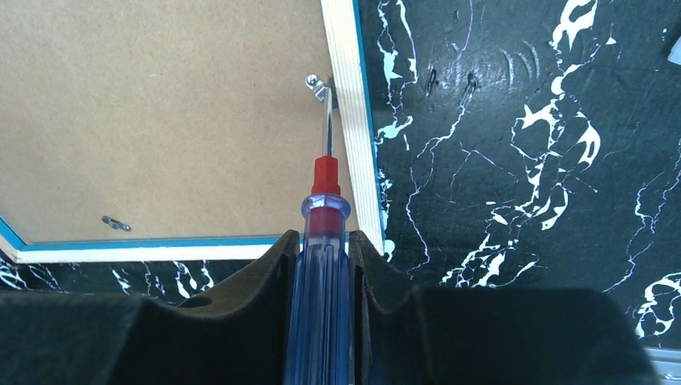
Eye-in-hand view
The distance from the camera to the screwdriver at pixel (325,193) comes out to 146 millimetres.
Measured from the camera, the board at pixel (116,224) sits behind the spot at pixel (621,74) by 105 millimetres.
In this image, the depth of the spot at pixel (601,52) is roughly 174 millimetres.
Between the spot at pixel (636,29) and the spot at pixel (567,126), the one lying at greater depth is the spot at pixel (567,126).
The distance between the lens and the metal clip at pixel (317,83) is 193 millimetres.
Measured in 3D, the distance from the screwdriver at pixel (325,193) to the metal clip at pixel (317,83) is 77 millimetres.
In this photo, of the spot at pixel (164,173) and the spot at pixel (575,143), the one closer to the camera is the spot at pixel (575,143).
